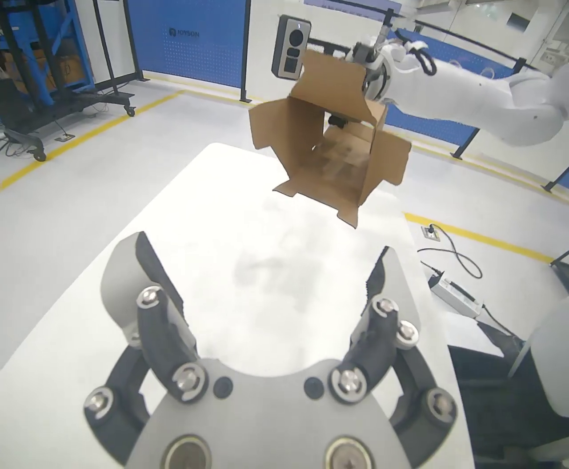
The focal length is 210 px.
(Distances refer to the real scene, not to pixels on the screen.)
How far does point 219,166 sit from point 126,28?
347.8 cm

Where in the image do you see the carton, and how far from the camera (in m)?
(330, 153), 0.280 m

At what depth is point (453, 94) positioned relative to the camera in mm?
313

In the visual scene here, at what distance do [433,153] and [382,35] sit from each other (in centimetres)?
323.7

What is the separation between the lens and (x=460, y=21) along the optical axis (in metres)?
1.878

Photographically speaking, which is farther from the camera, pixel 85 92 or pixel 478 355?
pixel 85 92

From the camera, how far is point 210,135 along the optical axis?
2031 millimetres

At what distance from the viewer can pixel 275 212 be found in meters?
0.485

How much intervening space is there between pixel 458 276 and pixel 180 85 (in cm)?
380.0

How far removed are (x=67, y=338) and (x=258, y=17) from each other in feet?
10.518

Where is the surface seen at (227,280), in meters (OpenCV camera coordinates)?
(-0.072, 0.068, 0.348)

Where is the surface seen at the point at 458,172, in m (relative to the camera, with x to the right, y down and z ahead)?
(2.203, -0.783, 2.400)

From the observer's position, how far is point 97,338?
25.4 cm

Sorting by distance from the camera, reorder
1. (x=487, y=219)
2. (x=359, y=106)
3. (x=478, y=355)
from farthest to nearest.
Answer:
1. (x=487, y=219)
2. (x=478, y=355)
3. (x=359, y=106)

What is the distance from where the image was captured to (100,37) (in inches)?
81.47

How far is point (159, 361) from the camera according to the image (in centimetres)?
6.1

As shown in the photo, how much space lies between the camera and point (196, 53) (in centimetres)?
254.3

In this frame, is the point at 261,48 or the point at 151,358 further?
the point at 261,48
